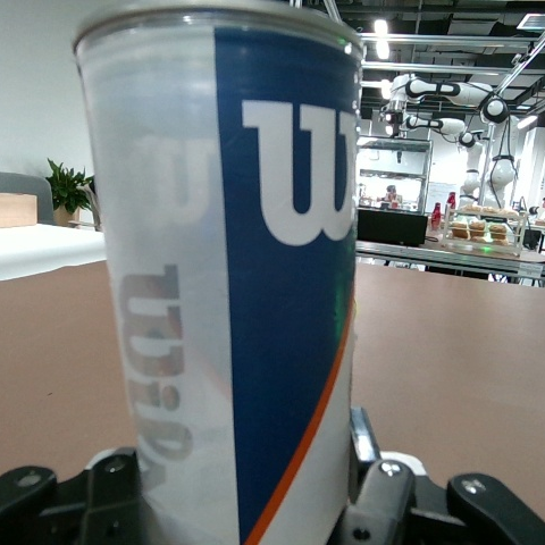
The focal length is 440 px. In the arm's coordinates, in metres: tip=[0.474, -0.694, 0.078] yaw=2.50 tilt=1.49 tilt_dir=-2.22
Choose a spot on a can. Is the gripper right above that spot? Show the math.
Can: pixel (224, 102)
Going straight down, the gripper lands: below the image
Offset right in the image ≈ -0.011 m
Offset up in the image ≈ -0.071 m (measured in the arm's xy plane; from this camera angle, the point appears above the landing spot)
Image right, in the arm's axes = (cos(yaw), sin(yaw)) = (cos(2.50), sin(2.50)) = (-0.801, 0.598)
Image up, in the arm's axes = (-sin(yaw), cos(yaw)) = (-0.598, -0.801)
Move = offset right × image right + offset up × image up = -0.011 × (-0.801, 0.598) + (-0.071) × (-0.598, -0.801) = (0.051, 0.050) m
Goal = tip + move = (0.474, -0.694) + (0.051, 0.050) = (0.525, -0.644) m
Length of the move = √(0.051² + 0.050²) = 0.071 m
Lined up (within 0.02 m)? 0.071 ≥ 0.02, so no
